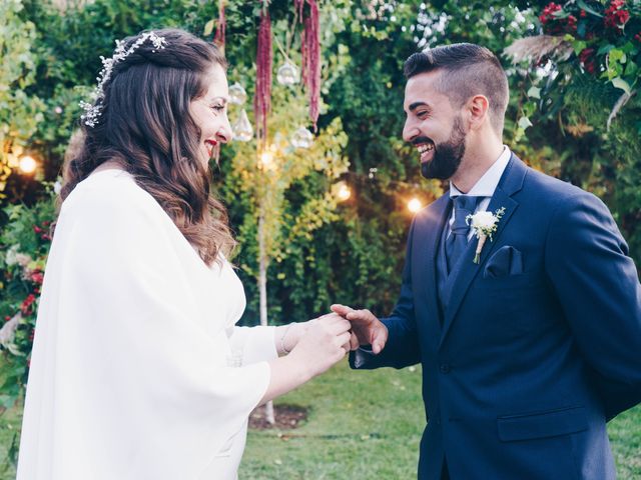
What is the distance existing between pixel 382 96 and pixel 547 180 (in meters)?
6.82

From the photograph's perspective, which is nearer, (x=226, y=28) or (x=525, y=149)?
(x=226, y=28)

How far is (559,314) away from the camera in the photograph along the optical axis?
2.15 m

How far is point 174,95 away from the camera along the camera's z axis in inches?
80.2

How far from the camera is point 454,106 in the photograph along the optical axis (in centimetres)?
257

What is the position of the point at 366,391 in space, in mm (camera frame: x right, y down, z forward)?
(567, 1886, 8164)

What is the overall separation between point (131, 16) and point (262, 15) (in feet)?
9.63

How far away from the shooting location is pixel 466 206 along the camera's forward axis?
8.08 feet

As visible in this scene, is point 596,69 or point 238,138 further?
point 238,138

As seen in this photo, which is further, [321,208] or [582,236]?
[321,208]

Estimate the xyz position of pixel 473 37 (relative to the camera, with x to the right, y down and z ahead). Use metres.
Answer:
(1.54, -2.04, 6.62)

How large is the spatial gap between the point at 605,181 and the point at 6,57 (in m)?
8.07

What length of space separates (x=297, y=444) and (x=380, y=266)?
3.86m

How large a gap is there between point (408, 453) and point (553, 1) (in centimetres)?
416

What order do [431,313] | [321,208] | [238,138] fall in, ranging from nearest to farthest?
[431,313]
[238,138]
[321,208]

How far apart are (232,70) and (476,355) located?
4719 mm

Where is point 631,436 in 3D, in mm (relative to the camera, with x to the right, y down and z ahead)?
(2913, 1844, 6152)

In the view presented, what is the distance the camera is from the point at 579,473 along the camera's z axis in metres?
2.08

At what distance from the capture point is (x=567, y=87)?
135 inches

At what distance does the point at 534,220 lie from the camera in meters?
2.16

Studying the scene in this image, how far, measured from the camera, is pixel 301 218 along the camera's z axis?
775 centimetres

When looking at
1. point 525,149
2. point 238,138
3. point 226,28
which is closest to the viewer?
point 226,28

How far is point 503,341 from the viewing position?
216 cm
